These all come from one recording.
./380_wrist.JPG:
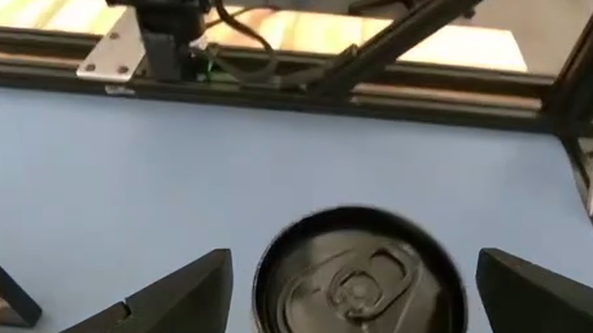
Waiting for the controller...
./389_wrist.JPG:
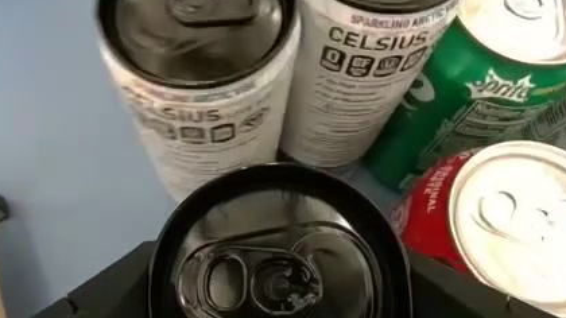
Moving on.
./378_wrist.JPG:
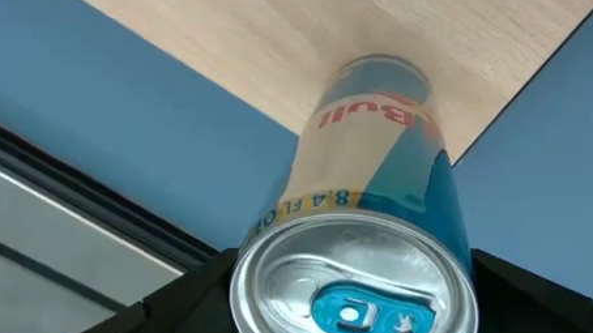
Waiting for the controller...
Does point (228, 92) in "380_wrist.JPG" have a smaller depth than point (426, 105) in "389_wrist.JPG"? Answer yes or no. no
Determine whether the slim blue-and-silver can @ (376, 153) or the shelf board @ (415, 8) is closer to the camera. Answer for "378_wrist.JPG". the slim blue-and-silver can
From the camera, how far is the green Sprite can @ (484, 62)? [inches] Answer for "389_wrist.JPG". 6.4 inches
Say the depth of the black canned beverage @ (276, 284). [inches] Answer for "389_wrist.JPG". 3.5 inches
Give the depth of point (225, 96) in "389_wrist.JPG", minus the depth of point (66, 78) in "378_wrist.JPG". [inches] -6.6 inches
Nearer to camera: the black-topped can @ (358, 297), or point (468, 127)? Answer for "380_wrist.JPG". the black-topped can @ (358, 297)
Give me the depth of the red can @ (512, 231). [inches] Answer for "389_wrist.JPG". 5.3 inches
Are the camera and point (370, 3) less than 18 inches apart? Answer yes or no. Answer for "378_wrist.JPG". yes
